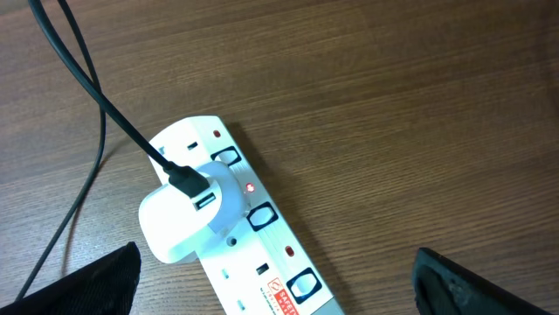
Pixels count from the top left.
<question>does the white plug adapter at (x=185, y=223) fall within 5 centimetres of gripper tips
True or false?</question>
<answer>False.</answer>
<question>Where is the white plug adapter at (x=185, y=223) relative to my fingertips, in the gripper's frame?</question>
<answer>Left 5.6 centimetres, then down 3.9 centimetres, then forward 6.9 centimetres.</answer>
